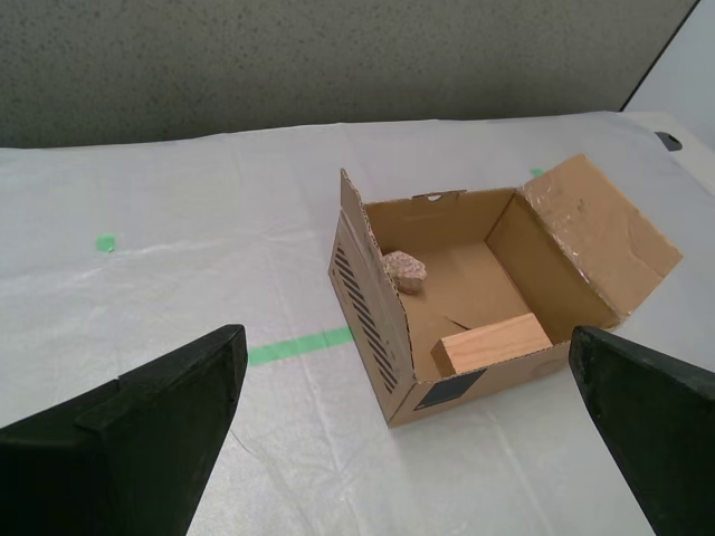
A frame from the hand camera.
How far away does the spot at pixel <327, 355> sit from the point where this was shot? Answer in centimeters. 46.7 centimeters
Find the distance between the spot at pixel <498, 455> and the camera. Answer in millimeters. 440 millimeters
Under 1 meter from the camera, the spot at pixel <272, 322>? Yes
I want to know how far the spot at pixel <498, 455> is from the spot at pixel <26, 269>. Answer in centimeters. 51.8 centimeters
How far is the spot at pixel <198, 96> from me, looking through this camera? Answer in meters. 0.702 meters
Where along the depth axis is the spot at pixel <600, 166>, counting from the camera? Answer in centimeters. 78.3 centimeters
